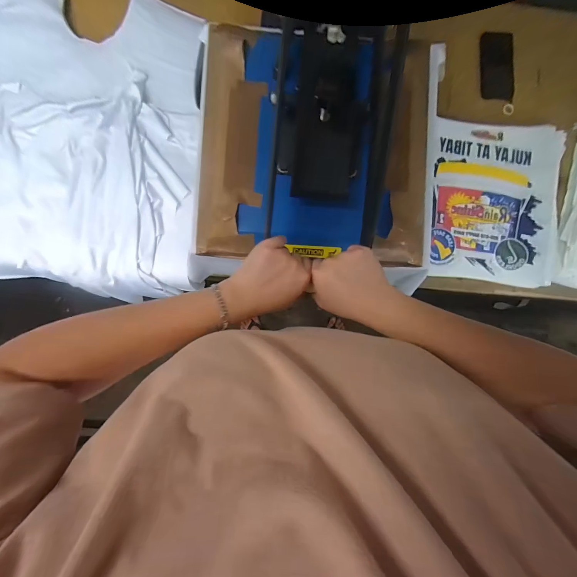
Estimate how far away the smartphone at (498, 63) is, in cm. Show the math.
Opposite edges: (497, 32), (497, 100)
Physical size across the line of sight ≈ 16.4 cm
Apparent size = 100 − 32 = 68 px
Focal length ≈ 270 px
Depth = focal length × physical size ÷ apparent size = 270 × 16.4 ÷ 68 = 65.1 cm
